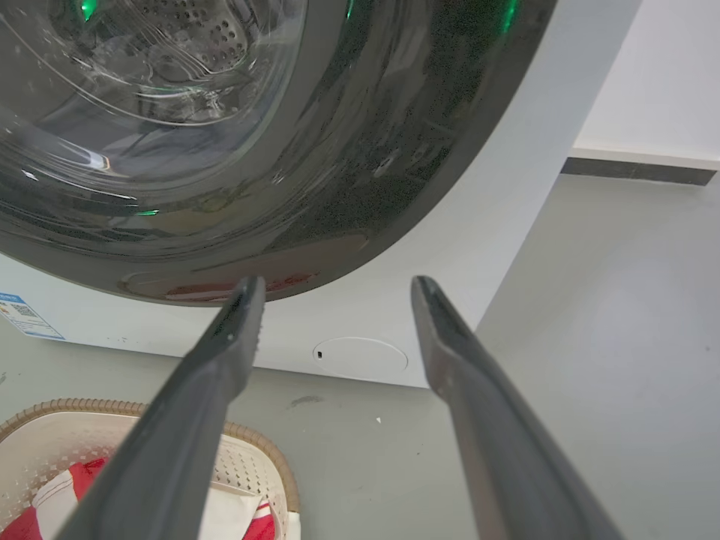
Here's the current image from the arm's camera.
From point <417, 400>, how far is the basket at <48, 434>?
about 419 mm

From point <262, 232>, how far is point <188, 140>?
about 95 mm

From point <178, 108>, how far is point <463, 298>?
about 290 mm

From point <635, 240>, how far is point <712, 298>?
about 154 mm

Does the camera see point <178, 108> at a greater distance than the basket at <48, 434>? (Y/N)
N

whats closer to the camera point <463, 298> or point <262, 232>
point <262, 232>

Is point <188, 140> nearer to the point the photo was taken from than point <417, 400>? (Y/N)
Y

